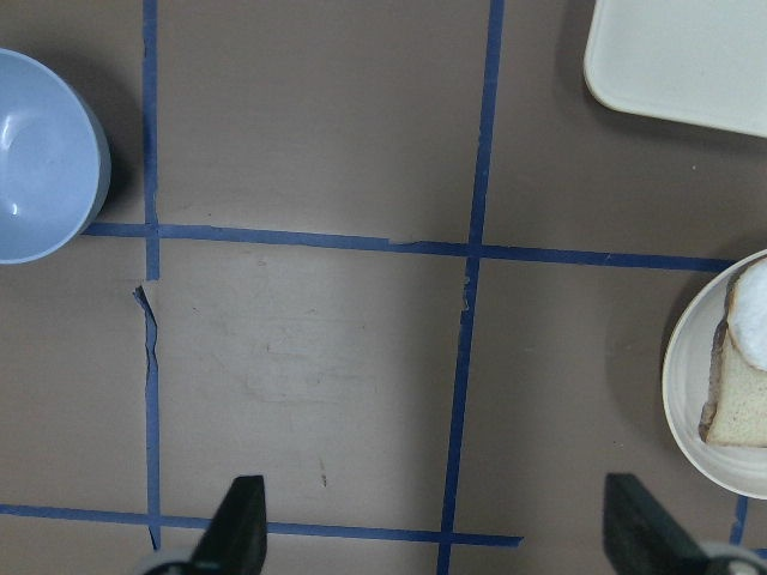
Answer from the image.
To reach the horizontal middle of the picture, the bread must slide left.
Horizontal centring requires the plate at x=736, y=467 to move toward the left.
